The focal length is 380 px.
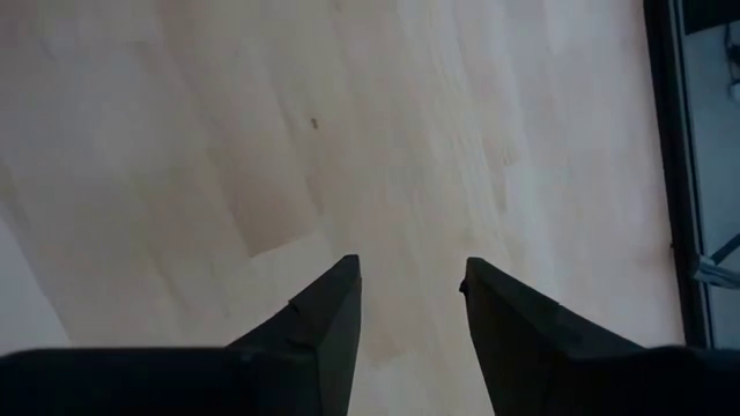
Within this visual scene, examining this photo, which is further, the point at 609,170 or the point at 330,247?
the point at 609,170

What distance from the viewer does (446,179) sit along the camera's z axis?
0.257 meters

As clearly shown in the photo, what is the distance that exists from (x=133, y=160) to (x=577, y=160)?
1.046ft

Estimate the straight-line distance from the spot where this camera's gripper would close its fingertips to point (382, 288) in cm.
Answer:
13.5

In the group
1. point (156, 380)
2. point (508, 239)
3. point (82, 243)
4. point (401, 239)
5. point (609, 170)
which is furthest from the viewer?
point (609, 170)

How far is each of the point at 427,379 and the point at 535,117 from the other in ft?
0.697

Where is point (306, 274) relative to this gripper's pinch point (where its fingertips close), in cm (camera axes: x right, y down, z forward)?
(-4.9, 1.9, 10.9)

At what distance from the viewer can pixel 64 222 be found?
167 mm

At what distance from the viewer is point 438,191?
0.255 meters

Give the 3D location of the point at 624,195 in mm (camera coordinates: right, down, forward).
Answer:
(235, -13, 347)

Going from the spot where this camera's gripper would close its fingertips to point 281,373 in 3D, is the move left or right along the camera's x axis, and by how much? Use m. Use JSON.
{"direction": "left", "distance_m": 0.022}

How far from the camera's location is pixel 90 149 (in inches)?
6.66

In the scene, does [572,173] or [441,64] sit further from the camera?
[572,173]

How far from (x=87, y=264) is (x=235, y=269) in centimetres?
6.6

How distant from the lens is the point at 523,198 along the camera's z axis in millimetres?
290

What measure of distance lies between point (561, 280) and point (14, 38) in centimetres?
37.2

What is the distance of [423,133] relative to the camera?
247 mm

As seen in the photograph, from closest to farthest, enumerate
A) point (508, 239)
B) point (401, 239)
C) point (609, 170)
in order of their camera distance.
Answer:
1. point (401, 239)
2. point (508, 239)
3. point (609, 170)

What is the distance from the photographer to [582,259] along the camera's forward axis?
1.067ft

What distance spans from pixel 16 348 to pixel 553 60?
14.67 inches

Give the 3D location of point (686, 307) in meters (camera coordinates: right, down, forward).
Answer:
(0.337, 0.106, 0.398)

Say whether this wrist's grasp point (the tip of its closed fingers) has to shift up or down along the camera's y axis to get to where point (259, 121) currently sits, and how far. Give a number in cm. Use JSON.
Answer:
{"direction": "up", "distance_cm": 6.5}

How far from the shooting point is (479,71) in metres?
0.264

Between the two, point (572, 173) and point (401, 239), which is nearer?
point (401, 239)

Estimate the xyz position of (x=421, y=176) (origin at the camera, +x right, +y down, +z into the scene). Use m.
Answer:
(0.032, -0.022, 0.248)

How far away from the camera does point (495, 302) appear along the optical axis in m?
0.079

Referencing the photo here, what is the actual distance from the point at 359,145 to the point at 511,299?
16.6 centimetres
